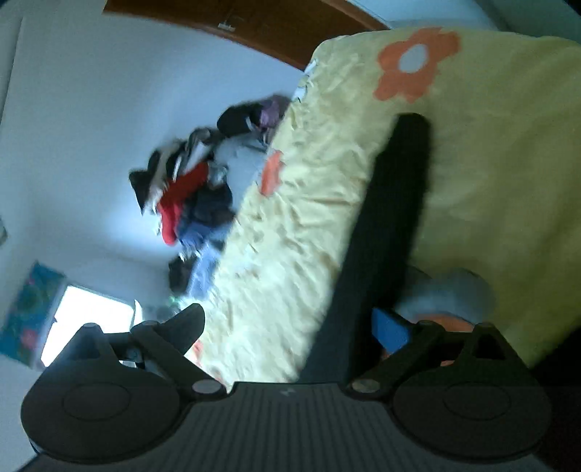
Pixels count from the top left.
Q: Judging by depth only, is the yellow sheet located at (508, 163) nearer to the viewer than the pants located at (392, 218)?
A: Yes.
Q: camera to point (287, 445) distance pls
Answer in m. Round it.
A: 0.04 m.
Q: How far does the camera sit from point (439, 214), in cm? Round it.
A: 13 cm.
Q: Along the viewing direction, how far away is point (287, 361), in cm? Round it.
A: 24 cm.
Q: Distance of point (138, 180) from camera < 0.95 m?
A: No.
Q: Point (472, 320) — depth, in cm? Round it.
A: 10 cm.
